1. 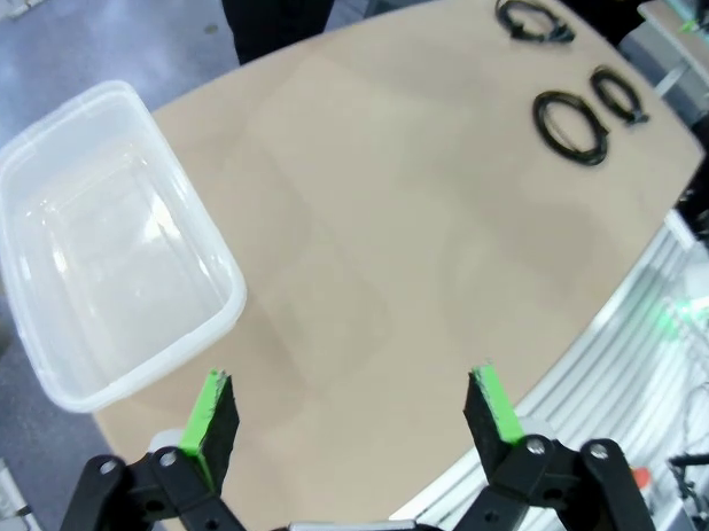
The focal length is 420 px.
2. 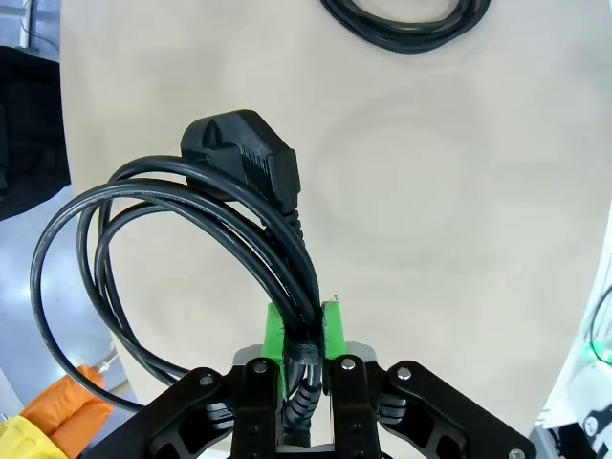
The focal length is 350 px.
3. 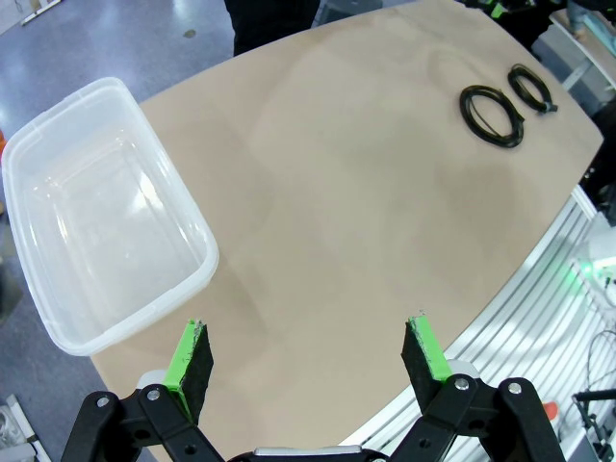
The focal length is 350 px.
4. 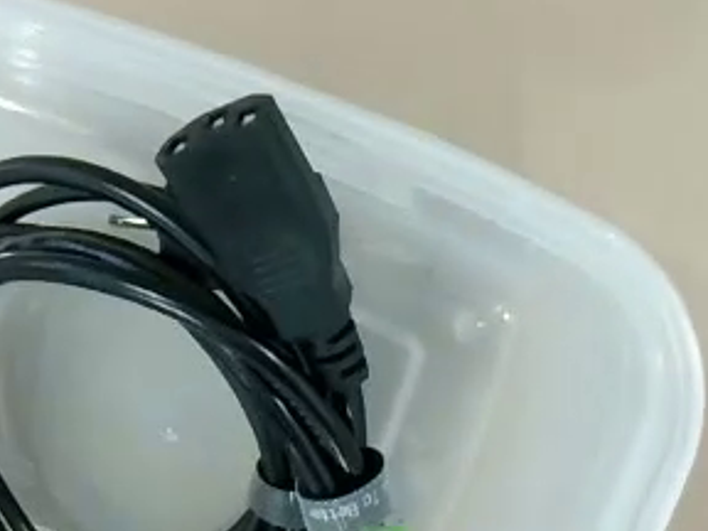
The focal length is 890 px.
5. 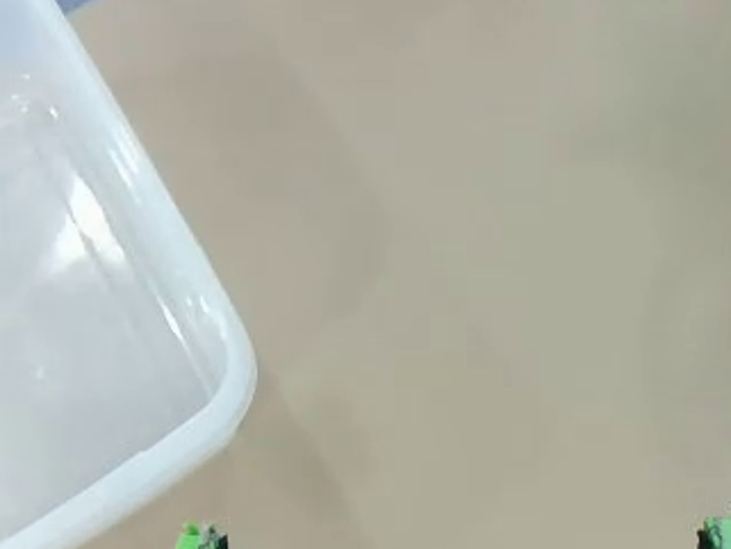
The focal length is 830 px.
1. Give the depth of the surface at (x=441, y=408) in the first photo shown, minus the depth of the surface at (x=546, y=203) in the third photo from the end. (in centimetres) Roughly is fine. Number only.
-13
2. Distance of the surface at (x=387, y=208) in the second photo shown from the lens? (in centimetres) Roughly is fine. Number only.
30
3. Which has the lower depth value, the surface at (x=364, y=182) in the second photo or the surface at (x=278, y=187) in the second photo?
surface at (x=278, y=187) in the second photo
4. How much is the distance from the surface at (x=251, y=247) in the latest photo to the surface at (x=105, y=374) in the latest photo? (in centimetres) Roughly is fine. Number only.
11
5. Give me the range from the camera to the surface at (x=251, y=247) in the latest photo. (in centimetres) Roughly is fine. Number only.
49
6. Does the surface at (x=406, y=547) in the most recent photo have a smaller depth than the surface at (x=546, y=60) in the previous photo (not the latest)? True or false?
false
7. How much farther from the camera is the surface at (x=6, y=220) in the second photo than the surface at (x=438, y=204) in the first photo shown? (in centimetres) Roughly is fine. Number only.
94
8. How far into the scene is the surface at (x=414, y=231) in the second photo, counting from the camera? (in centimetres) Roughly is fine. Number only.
31
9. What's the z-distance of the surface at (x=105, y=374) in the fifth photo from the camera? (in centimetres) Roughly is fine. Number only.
46
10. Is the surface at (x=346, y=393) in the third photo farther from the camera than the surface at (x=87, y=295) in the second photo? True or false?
false
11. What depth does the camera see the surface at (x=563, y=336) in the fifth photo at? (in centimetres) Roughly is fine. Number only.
47
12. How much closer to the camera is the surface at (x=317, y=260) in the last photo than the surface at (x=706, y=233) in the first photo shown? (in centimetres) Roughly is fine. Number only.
124
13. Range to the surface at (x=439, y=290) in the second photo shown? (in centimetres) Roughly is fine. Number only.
32
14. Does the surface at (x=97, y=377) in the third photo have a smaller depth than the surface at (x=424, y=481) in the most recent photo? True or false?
false
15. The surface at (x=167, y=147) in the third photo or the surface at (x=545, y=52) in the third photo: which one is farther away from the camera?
surface at (x=545, y=52) in the third photo
